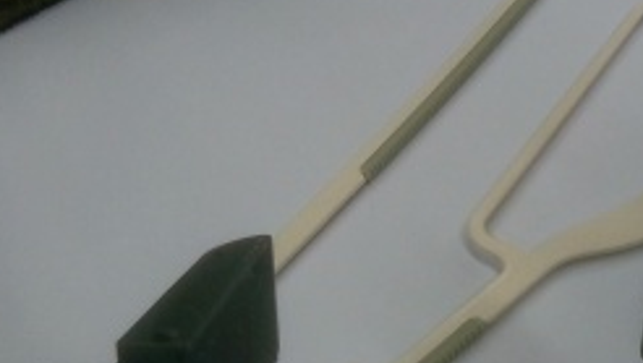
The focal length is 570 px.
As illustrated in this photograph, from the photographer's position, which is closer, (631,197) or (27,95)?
(631,197)

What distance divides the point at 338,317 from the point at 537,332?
68 mm

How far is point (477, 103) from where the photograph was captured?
23.9 cm

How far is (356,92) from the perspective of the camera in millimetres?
261

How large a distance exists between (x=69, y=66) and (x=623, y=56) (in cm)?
27.5

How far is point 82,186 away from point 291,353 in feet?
0.432

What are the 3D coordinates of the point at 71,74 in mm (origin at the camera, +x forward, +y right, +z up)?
(320, -126, 54)

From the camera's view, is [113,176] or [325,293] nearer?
[325,293]

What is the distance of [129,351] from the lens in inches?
2.66

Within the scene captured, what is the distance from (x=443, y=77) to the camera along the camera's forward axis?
0.254m

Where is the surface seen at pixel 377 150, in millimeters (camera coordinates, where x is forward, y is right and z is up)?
(236, 24, 13)

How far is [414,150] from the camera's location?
9.14 inches

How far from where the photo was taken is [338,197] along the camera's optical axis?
226 mm

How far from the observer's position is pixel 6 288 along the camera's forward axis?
24.2 centimetres

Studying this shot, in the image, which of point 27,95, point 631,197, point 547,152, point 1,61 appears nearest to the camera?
point 631,197

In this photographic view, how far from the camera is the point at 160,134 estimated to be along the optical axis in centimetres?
27.5

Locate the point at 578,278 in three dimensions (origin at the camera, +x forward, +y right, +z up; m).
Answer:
(0.180, 0.087, -0.032)

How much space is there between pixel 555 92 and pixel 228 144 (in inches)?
5.63

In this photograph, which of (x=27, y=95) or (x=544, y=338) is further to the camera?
(x=27, y=95)

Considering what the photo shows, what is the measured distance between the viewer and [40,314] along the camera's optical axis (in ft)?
0.753

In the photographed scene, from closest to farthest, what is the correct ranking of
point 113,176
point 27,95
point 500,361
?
point 500,361 < point 113,176 < point 27,95

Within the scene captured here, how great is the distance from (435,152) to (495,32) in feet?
0.242
